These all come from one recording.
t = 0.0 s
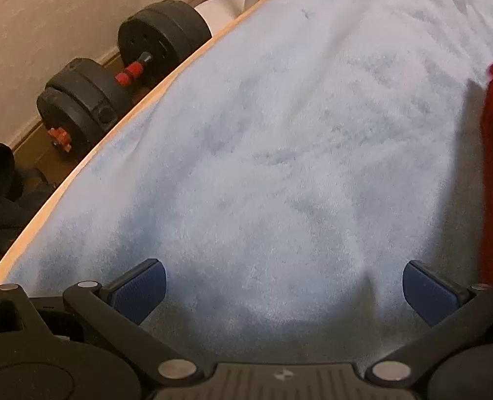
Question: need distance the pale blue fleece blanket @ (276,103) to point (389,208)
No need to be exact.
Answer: roughly 0.10 meters

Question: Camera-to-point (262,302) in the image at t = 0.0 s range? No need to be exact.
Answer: roughly 0.17 meters

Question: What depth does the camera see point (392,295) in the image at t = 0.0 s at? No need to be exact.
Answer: roughly 0.17 meters

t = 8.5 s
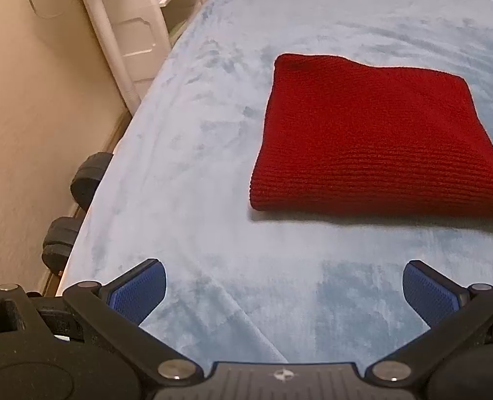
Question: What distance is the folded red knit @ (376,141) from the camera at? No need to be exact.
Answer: roughly 0.41 meters

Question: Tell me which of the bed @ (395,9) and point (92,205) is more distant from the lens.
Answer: the bed @ (395,9)

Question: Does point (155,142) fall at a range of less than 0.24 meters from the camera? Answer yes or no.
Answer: no

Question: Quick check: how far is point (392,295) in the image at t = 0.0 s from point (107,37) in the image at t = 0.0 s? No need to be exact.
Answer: roughly 0.76 meters

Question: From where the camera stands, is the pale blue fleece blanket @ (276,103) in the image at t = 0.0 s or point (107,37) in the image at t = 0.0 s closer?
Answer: the pale blue fleece blanket @ (276,103) in the image at t = 0.0 s

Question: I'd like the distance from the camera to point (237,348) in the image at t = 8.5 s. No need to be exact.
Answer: roughly 0.33 meters

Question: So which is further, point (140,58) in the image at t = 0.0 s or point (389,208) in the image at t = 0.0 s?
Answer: point (140,58) in the image at t = 0.0 s

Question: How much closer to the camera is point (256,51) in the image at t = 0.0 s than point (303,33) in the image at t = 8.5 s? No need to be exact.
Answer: 0.48 meters

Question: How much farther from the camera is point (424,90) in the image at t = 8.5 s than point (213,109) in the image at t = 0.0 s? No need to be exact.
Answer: 0.25 meters

